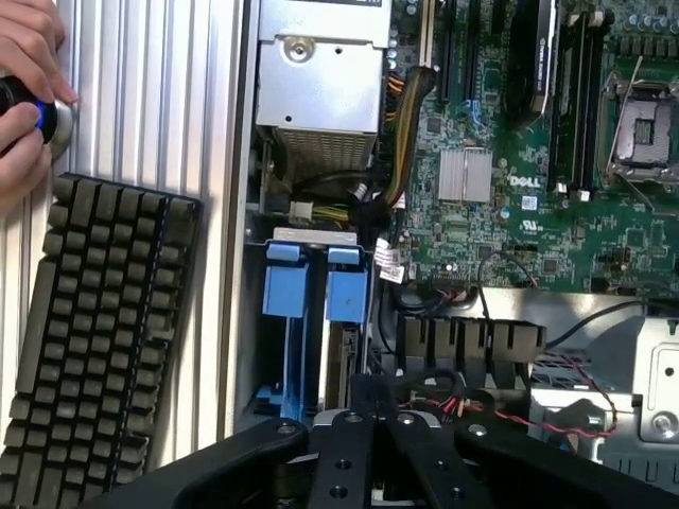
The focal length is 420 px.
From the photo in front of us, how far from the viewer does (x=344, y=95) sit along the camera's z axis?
0.697 feet

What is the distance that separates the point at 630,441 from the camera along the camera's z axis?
0.935 ft

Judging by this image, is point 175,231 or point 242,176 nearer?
point 242,176

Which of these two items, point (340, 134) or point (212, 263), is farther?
point (212, 263)

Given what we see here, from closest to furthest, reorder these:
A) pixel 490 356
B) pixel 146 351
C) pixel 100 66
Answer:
pixel 490 356 → pixel 146 351 → pixel 100 66

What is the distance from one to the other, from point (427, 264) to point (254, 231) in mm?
181

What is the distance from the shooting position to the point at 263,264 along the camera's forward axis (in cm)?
24.0

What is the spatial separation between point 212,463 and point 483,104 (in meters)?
0.359

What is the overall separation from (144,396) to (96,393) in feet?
0.139

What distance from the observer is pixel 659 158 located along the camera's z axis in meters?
0.360

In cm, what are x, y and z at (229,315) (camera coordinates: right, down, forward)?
(-5.5, 2.8, 21.0)

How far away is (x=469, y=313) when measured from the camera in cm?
37.4

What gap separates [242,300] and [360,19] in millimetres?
156

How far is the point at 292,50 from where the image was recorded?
0.694ft

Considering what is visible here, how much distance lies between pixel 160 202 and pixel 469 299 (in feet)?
0.917

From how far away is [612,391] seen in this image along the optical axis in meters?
0.287

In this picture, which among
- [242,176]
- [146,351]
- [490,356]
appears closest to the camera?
[242,176]

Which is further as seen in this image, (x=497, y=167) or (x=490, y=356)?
(x=497, y=167)

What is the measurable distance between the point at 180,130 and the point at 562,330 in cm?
39.3

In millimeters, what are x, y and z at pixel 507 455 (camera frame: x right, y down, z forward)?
(37, 43, 90)

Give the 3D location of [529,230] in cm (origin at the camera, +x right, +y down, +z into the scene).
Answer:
(16.7, -2.5, 36.3)

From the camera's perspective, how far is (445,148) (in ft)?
1.174

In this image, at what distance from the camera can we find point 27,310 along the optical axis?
1.248ft
